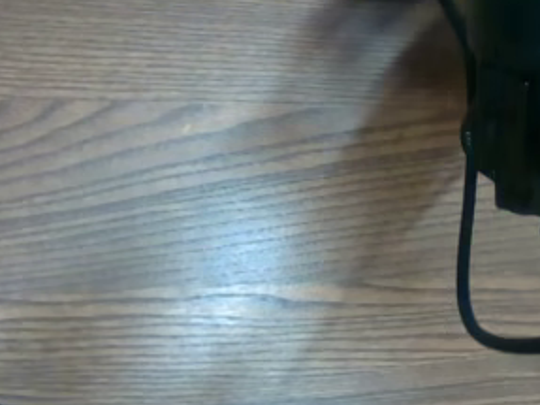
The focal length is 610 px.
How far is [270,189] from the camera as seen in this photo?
0.406m

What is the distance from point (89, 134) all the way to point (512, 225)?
0.972 ft

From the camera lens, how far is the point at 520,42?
21.1 cm

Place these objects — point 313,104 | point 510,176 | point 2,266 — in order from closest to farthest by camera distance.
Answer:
point 510,176 < point 2,266 < point 313,104

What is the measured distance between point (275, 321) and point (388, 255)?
0.292 ft

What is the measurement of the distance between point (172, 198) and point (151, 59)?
9.3 cm

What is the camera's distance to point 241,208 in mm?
400

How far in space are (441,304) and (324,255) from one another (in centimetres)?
8.9

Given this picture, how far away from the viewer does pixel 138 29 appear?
412 mm

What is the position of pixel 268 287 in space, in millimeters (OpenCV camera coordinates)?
(0, 55, 394)

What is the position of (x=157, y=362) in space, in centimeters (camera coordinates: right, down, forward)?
(-6.7, 9.7, 37.4)

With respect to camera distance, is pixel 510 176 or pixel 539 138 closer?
pixel 539 138

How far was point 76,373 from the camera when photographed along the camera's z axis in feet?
1.200

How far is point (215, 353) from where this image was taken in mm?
380

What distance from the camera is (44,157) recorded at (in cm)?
38.7

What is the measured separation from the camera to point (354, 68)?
43.2 centimetres

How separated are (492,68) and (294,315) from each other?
0.712ft

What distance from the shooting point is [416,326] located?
405 millimetres

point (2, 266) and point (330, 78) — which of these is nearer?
point (2, 266)

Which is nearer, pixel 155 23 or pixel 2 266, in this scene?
pixel 2 266

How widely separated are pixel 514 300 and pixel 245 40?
262 mm

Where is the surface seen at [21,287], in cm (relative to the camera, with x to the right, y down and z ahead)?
(-14.4, 5.0, 37.0)

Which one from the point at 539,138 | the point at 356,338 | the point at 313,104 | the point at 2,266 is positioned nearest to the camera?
the point at 539,138
